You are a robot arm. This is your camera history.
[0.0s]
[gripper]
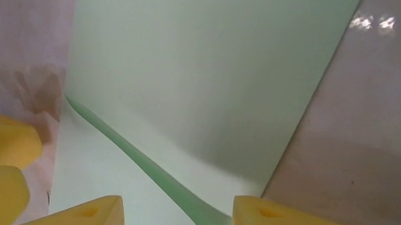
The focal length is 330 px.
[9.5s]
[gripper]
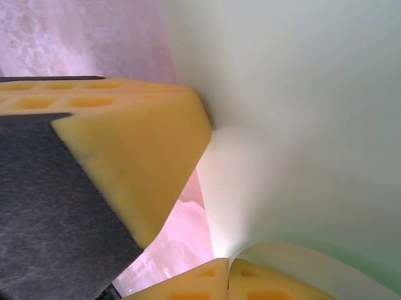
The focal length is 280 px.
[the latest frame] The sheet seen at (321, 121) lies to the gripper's right.
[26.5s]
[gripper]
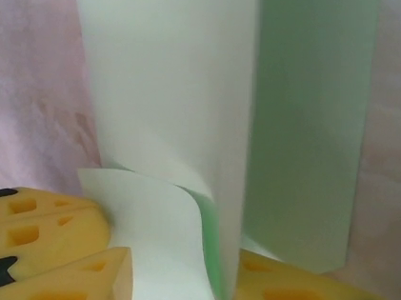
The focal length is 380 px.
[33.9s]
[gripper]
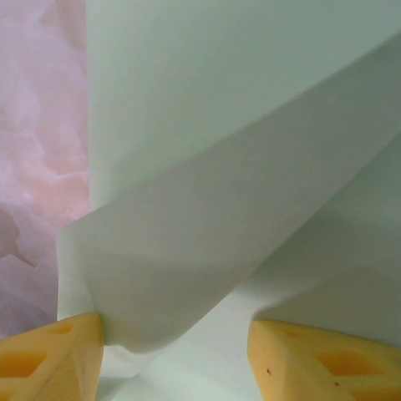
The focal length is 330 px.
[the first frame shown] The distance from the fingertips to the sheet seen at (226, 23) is 55 millimeters.
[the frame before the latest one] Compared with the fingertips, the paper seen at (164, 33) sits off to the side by 3 millimeters to the left.
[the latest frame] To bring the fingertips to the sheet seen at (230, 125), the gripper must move 10 millimeters to the right, 58 millimeters up and 1 millimeter back.
